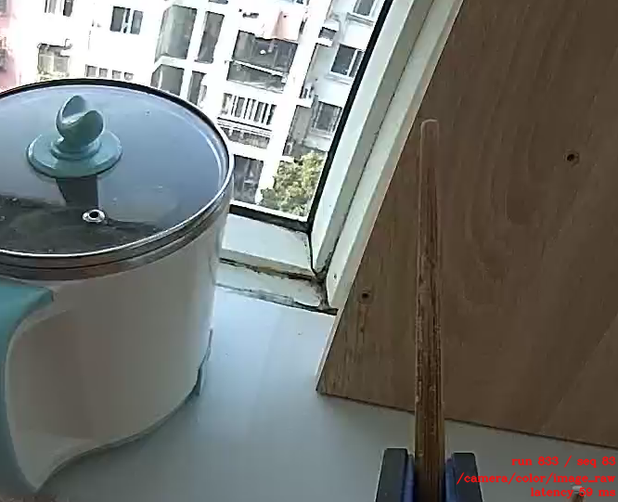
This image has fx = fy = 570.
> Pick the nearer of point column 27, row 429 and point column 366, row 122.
Point column 27, row 429 is the nearer one.
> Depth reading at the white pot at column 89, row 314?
It's about 232 millimetres away.
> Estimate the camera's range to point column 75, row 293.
The camera is 220 millimetres from point column 75, row 293.
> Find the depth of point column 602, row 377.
Roughly 362 millimetres from the viewpoint.
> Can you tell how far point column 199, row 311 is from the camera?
303 millimetres from the camera.
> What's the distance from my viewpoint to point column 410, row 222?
318 millimetres.
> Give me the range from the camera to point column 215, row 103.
About 426 millimetres.
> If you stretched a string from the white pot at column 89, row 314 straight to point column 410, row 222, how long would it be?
Around 179 millimetres, point to point.
